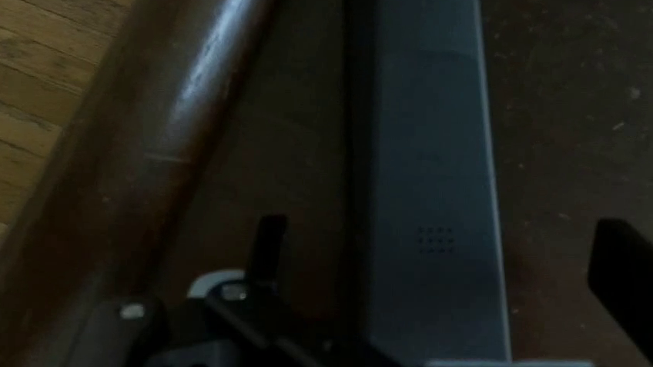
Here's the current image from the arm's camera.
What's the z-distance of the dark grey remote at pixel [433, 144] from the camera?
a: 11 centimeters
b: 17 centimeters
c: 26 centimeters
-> b: 17 centimeters
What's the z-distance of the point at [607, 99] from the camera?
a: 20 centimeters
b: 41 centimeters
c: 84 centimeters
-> a: 20 centimeters
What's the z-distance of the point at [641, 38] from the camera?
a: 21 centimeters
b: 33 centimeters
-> a: 21 centimeters
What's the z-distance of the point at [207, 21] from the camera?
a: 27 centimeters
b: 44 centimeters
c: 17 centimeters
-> c: 17 centimeters
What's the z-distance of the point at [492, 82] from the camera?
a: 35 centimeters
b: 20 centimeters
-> b: 20 centimeters
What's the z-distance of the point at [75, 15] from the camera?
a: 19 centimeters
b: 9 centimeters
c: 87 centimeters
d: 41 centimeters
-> c: 87 centimeters
